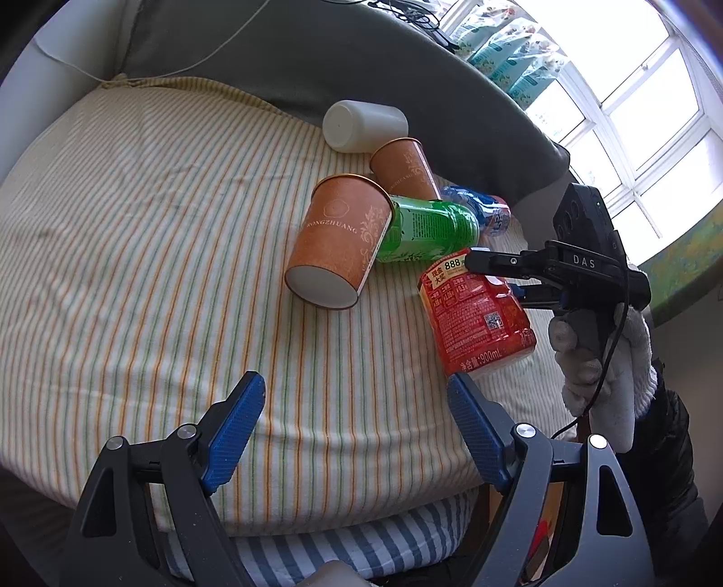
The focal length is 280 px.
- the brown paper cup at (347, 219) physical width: 5.4 cm.
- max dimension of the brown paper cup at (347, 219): 10.3 cm.
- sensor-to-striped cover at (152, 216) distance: 17.2 cm.
